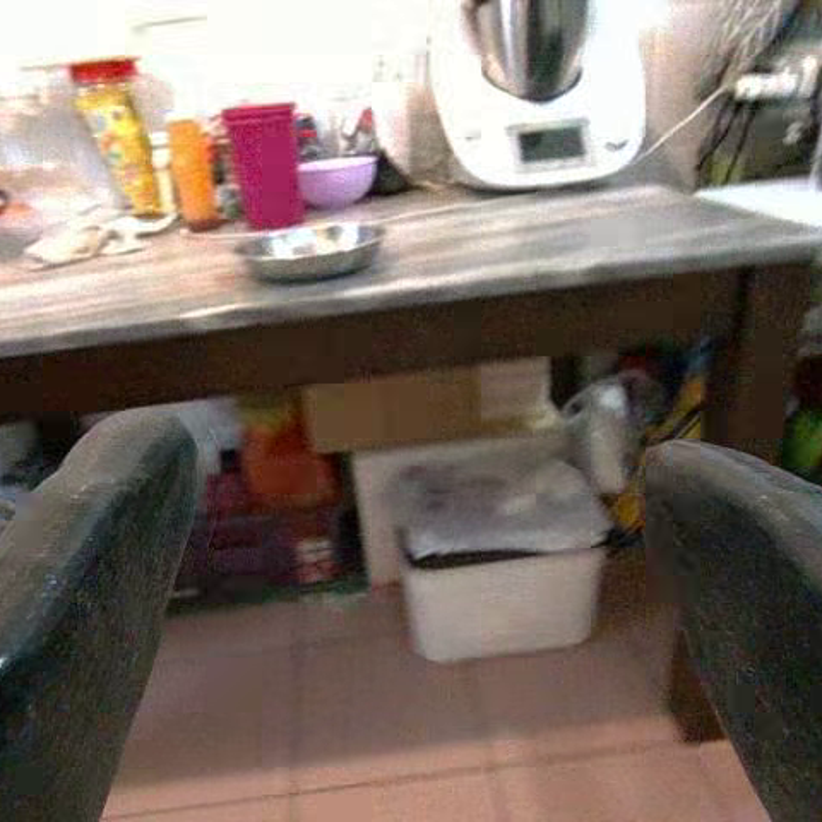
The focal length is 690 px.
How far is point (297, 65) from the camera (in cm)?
115.2
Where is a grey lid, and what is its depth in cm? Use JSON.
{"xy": [500, 548], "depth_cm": 102.9}
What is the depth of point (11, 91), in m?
1.103
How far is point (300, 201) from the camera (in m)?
0.969
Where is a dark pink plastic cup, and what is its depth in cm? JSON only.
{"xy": [268, 161], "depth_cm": 91.0}
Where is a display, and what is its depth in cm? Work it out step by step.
Position in the image: (552, 146)
Edges: (520, 148), (585, 142)
Size in the image = √((585 - 520)² + (148 - 142)²) = 65 px
Actual size ≈ 8.9 cm
Depth = focal length · actual size / size in the image = 690 · 8.9 / 65 = 94.5 cm
